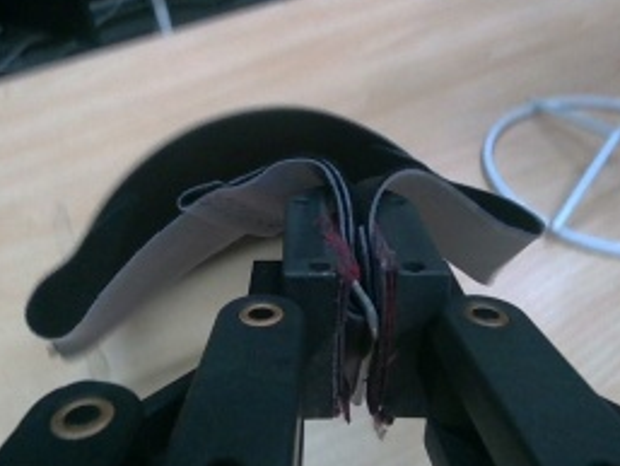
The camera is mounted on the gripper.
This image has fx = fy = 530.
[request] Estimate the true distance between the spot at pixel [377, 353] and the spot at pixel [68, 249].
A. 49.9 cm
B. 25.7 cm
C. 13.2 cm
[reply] B
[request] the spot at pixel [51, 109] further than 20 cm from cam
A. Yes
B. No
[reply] A
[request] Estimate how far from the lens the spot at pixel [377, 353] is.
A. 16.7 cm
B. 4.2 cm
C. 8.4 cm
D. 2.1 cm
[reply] C
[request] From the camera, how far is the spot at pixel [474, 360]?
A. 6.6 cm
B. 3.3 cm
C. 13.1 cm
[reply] A
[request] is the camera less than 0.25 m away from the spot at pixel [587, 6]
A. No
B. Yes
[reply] A
